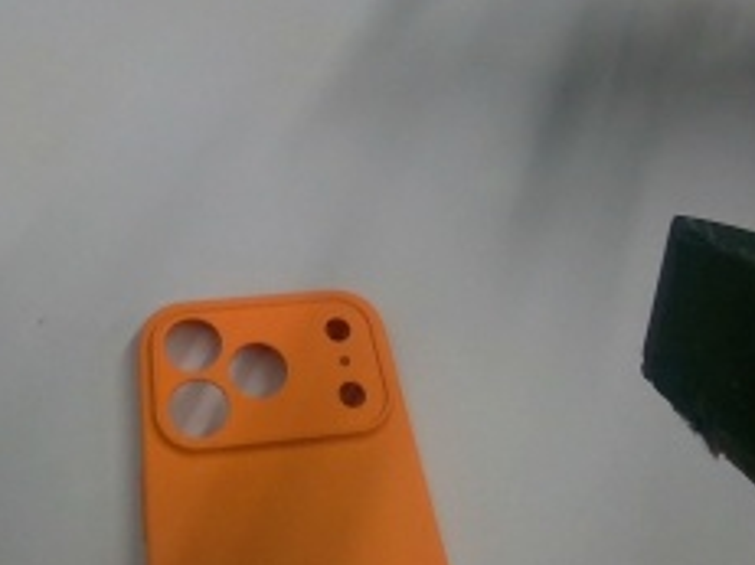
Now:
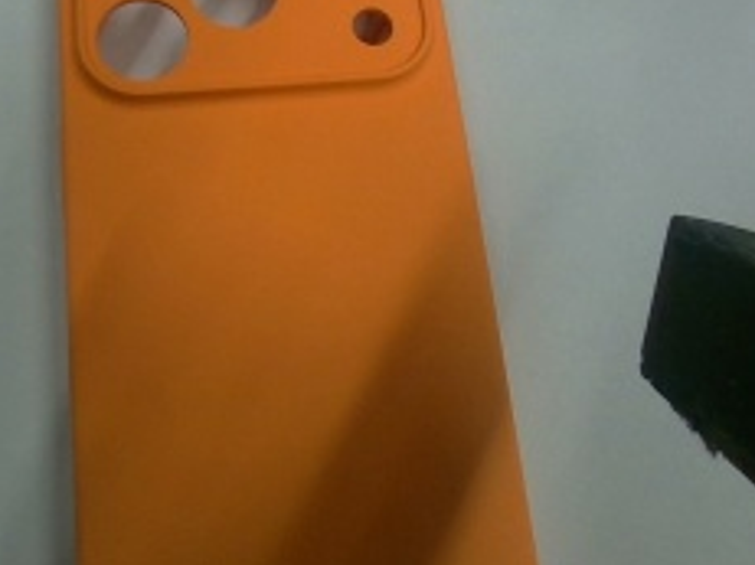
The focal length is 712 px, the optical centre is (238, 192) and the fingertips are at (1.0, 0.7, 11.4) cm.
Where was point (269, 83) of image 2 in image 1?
[285, 438]
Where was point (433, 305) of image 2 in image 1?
out of view
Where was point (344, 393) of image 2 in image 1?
out of view
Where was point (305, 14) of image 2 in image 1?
[306, 387]
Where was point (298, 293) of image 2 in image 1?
out of view
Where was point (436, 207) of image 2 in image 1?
[407, 528]
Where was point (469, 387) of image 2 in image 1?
out of view
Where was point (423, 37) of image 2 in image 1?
[387, 400]
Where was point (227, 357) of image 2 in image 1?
out of view
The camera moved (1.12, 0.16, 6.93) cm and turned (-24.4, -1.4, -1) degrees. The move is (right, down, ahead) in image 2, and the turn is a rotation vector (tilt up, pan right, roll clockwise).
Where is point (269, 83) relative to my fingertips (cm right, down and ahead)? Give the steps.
Same point in image 1: (285, 438)
Lens distortion: small
Without the rotation = (285, 438) rotated by (24.4, 1.4, 1) degrees = (298, 126)
Shift in y = 126 - 83 = 43 px
Pixels from centre = 126 - 192 = -66 px
Depth = (focal length × move down - pixels from centre × move ahead) / shift = (712 × 0.16 - (-66) × 6.93) / 43 = (113.92 - (-457.38)) / 43 = 571.3 / 43 = 13.3 cm
Right of the camera = (x - centre x) × depth / focal length = (269 - 238) × 13.3 / 712 = 0.6 cm
Down from the camera = (y - centre y) × depth / focal length = (83 - 192) × 13.3 / 712 = -2.0 cm
From the fingertips = (right, down, depth) - fingertips = (0.6, -2.0, 13.3) - (1.0, 0.7, 11.4) = (-0.4, -2.7, 1.9) cm
Would closing now pinch that exact spot? no
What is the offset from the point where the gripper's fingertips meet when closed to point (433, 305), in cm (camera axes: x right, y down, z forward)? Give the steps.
Same point in image 1: out of view, so can't triangulate
Depth ≈ 12.3 cm
Right of the camera = (x - centre x) × depth / focal length = (433 - 238) × 12.3 / 712 = 3.4 cm
Down from the camera = (y - centre y) × depth / focal length = (305 - 192) × 12.3 / 712 = 2.0 cm
From the fingertips = (right, down, depth) - fingertips = (3.4, 2.0, 12.3) - (1.0, 0.7, 11.4) = (2.4, 1.3, 0.9) cm
Would closing now pinch that exact spot? maybe
